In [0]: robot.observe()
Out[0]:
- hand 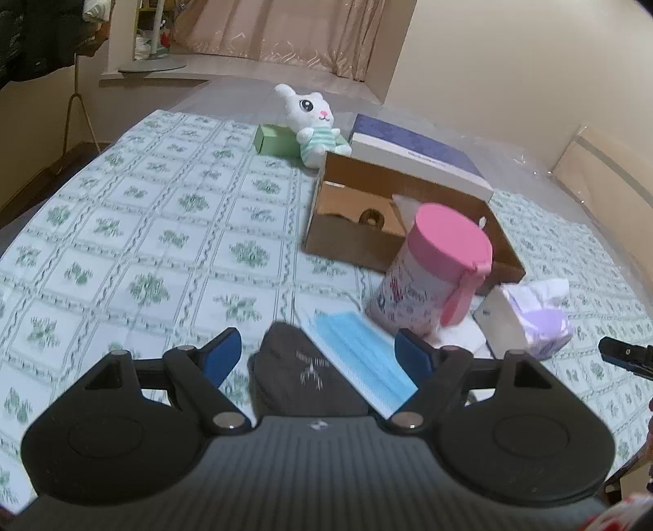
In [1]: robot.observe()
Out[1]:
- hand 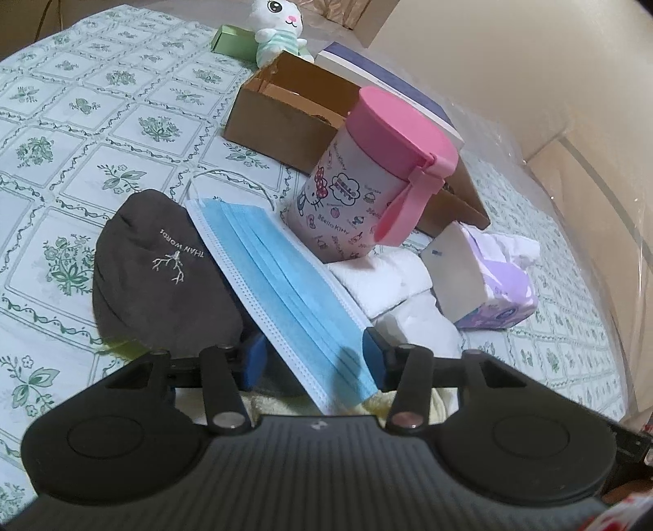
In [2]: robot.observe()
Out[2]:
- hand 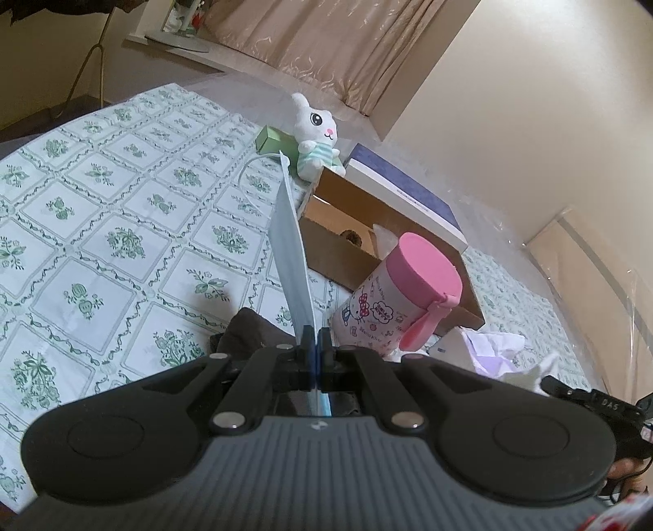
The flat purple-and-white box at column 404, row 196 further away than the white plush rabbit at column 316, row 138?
Yes
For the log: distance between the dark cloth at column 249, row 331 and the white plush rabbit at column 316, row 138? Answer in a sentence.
A straight line from the dark cloth at column 249, row 331 to the white plush rabbit at column 316, row 138 would be 17.4 inches long.
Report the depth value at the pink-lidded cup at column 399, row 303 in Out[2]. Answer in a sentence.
The camera is separated from the pink-lidded cup at column 399, row 303 in Out[2] by 11.5 inches.
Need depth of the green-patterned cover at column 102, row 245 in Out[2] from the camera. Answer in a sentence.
The distance between the camera and the green-patterned cover at column 102, row 245 in Out[2] comes out to 10.0 inches.
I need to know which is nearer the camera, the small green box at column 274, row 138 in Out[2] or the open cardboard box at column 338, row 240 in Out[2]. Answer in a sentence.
Comparing the small green box at column 274, row 138 in Out[2] with the open cardboard box at column 338, row 240 in Out[2], the nearer to the camera is the open cardboard box.
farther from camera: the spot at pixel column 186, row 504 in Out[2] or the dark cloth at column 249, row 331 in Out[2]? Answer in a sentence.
Of the spot at pixel column 186, row 504 in Out[2] and the dark cloth at column 249, row 331 in Out[2], the more remote from the camera is the dark cloth at column 249, row 331 in Out[2].
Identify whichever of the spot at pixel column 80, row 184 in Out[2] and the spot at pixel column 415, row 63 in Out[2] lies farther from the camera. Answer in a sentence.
Of the spot at pixel column 80, row 184 in Out[2] and the spot at pixel column 415, row 63 in Out[2], the more remote from the camera is the spot at pixel column 415, row 63 in Out[2].
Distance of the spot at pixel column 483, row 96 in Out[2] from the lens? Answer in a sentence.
The estimated depth of the spot at pixel column 483, row 96 in Out[2] from the camera is 47.8 inches.
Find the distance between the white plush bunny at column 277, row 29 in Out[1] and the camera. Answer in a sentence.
From where the picture was taken, the white plush bunny at column 277, row 29 in Out[1] is about 15.8 inches away.
